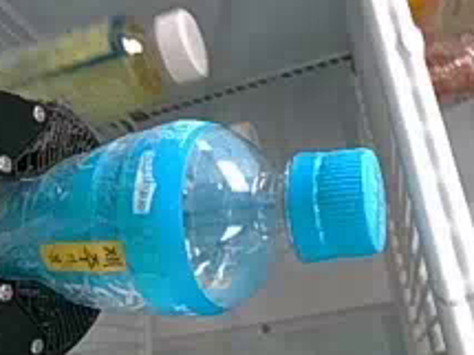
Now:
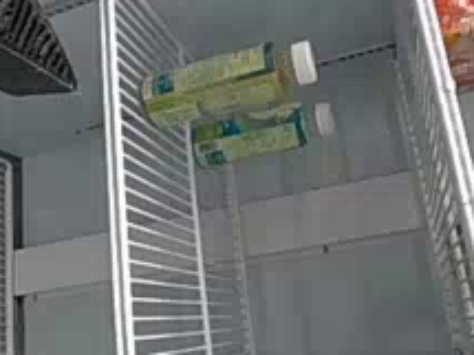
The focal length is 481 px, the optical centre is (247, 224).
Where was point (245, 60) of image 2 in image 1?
[81, 44]
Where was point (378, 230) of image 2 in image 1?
[334, 304]
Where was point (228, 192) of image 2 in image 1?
hidden
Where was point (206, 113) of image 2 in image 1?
hidden
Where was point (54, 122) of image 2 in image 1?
out of view
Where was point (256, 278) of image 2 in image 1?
out of view
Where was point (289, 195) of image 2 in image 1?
hidden
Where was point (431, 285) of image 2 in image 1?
out of view
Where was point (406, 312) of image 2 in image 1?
out of view
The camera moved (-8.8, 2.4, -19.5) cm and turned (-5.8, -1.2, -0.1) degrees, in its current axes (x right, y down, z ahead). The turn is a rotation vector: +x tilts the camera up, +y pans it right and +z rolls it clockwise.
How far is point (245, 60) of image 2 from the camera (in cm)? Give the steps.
Match in image 1: (81, 44)
Lens distortion: small
Without the rotation = (81, 44) rotated by (5.8, 1.2, 0.1) degrees = (85, -13)
Parallax in x = 85 - 245 = -160 px
Pixels from centre = 85 - 247 = -162 px
Depth = (focal length * move right - pixels from centre * move ahead) / parallax = (481 * (-8.8) - (-162) * (-19.5)) / (-160) = (-4232.8 - 3159) / (-160) = -7391.8 / (-160) = 46.2 cm
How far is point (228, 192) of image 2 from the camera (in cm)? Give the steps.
Match in image 1: hidden, so can't triangulate
Depth by eye ≈ 75.5 cm
